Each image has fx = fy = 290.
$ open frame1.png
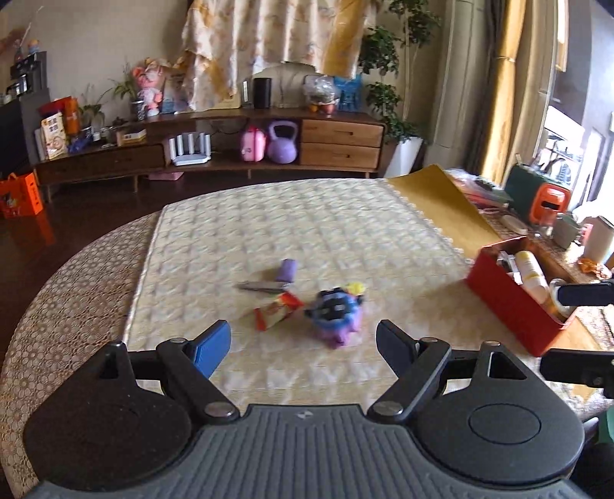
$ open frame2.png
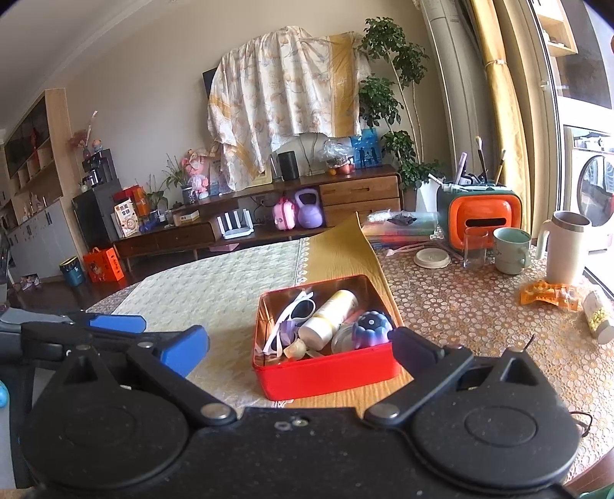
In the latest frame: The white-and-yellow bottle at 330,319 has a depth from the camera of 15.7 inches.
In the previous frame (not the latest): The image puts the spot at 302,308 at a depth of 13.8 inches.
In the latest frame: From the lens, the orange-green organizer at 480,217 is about 20.5 inches away.
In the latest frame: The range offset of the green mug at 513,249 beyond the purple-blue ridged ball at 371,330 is 4.8 inches.
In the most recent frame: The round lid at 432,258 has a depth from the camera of 23.2 inches.
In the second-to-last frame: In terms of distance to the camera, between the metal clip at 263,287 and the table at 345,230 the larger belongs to the table.
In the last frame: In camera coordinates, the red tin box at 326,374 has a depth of 12.6 inches.
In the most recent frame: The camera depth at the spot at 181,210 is 82.8 inches.
